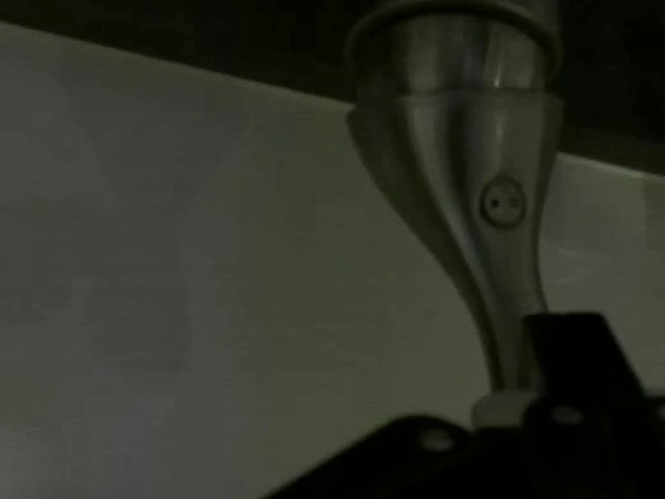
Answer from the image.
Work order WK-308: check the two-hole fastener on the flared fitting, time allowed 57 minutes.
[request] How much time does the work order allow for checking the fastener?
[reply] 57 minutes
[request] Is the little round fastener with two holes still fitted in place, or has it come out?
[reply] Still fitted in place
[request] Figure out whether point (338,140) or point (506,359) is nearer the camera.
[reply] Point (506,359).
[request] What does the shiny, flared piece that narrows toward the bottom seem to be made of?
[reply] It seems to be made of a smooth, silvery metal.
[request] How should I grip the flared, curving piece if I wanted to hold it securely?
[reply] Grip firmly around the narrow part
